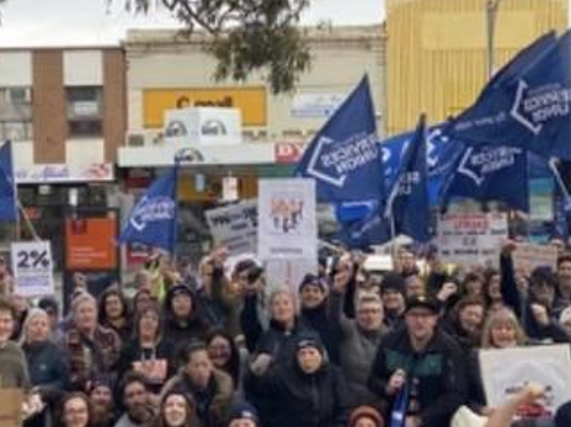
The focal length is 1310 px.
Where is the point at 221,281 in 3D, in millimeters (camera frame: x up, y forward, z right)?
(-600, 11537, -562)

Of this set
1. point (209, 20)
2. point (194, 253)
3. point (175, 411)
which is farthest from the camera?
point (194, 253)

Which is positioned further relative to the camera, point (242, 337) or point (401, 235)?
point (401, 235)

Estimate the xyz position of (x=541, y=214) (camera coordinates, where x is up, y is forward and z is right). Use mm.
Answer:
(-17, 28524, 5571)

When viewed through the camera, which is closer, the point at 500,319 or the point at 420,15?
the point at 500,319

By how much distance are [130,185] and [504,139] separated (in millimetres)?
25623

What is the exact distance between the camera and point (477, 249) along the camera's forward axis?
13009 millimetres

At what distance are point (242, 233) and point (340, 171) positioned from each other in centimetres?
121

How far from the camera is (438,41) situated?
43145 mm

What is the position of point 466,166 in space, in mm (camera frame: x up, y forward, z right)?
(469, 13011, 1803)

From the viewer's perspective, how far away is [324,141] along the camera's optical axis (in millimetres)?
12826

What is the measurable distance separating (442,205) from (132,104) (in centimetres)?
2940

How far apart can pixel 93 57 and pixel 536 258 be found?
3248 cm

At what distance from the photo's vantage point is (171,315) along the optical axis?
9737mm

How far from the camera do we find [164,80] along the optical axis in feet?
139

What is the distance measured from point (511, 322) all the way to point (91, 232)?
13664 millimetres

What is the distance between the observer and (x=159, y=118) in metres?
42.3

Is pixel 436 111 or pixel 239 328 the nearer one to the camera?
pixel 239 328

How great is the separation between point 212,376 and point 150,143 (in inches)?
1261

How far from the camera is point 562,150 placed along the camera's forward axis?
39.1ft

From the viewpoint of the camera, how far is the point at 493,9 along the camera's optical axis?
40.4 meters

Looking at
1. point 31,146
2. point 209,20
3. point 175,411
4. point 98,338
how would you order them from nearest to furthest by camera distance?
point 175,411
point 98,338
point 209,20
point 31,146

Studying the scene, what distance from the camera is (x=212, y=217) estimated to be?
13.2 m
